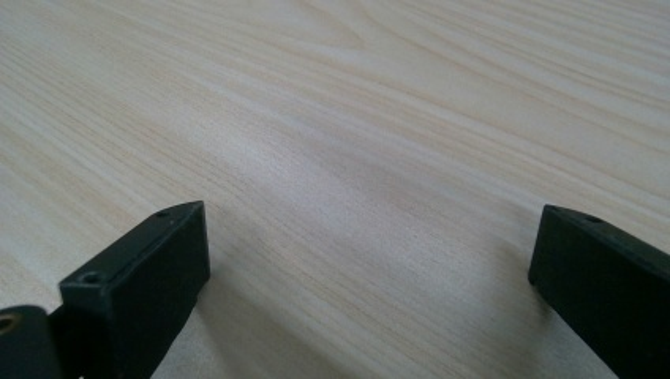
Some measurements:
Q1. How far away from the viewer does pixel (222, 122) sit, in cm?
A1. ~12.5 centimeters

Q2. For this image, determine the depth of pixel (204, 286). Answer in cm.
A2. ~9.9 centimeters

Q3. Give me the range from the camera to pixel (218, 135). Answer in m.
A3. ~0.122 meters

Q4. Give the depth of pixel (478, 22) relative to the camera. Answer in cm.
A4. ~14.9 centimeters

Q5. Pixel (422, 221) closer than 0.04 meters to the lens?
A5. no

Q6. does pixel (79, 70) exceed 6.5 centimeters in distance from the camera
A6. yes

